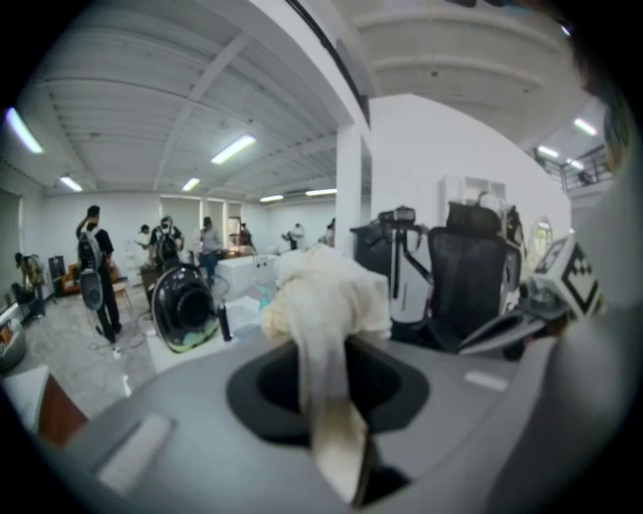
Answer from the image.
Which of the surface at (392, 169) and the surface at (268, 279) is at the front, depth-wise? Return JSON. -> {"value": "surface at (392, 169)"}
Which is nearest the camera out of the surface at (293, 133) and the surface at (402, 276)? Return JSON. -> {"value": "surface at (402, 276)"}
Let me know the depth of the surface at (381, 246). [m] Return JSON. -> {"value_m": 1.151}
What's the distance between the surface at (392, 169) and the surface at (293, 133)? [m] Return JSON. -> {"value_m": 1.735}
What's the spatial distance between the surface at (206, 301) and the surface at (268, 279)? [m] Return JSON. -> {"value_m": 3.137}
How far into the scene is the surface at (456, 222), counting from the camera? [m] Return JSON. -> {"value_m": 0.603}
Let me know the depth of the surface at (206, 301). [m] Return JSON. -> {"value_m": 0.581}
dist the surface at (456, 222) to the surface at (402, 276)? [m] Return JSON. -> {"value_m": 0.615}
